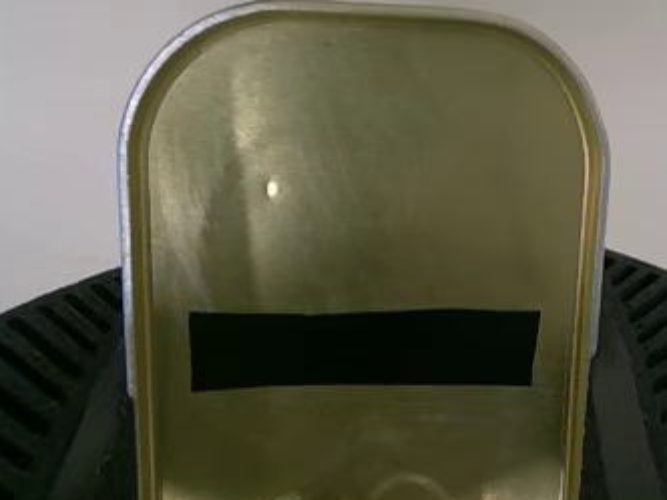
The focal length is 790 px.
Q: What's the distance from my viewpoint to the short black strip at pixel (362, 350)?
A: 9.4 cm.
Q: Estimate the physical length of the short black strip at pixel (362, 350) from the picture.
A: 4.1 cm.
